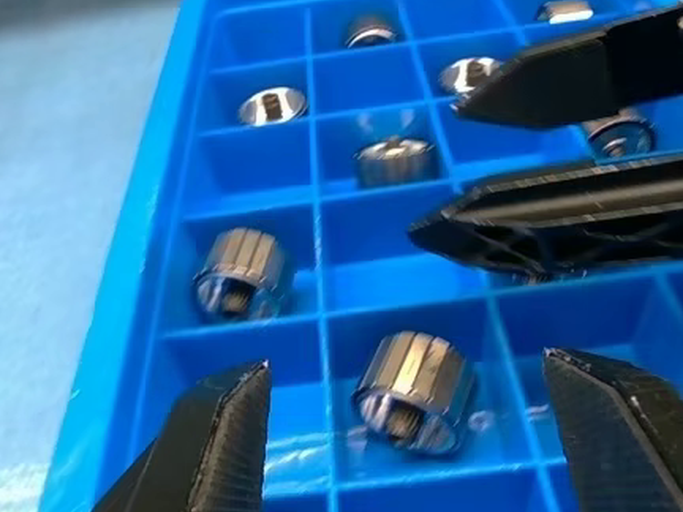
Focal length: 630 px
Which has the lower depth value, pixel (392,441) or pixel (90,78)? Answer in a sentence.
Of pixel (392,441) and pixel (90,78), the camera is closer to pixel (392,441).
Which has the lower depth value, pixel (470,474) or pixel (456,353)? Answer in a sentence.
Of pixel (470,474) and pixel (456,353), the camera is closer to pixel (470,474).
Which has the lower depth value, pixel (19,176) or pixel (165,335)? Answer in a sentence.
Of pixel (19,176) and pixel (165,335), the camera is closer to pixel (165,335).
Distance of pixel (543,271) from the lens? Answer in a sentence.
From the lens, pixel (543,271) is about 166 millimeters away.
